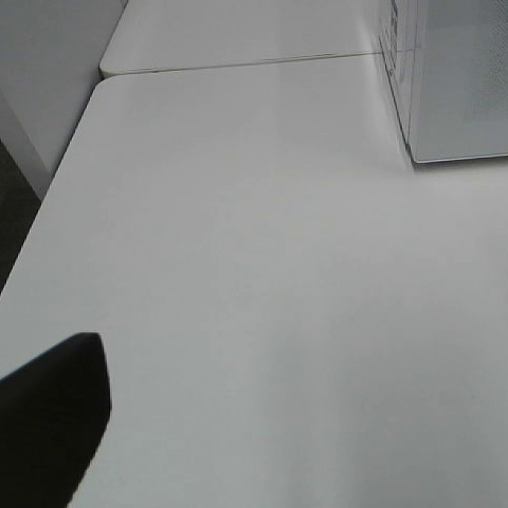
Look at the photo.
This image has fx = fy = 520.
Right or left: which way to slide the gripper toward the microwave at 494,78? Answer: right
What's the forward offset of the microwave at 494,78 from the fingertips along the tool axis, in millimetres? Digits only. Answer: 348
